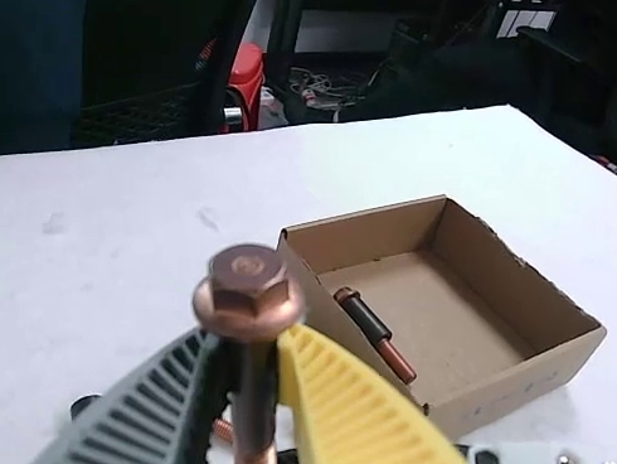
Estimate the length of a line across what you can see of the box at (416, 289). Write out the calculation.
True size ≈ 20.7 cm
Opposite edges: (328, 219), (545, 392)
Size in pixels = √((545 - 328)² + (392 - 219)²) = 278 px
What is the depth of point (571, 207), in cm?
67.5
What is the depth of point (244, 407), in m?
0.131
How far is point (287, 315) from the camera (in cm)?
12.4
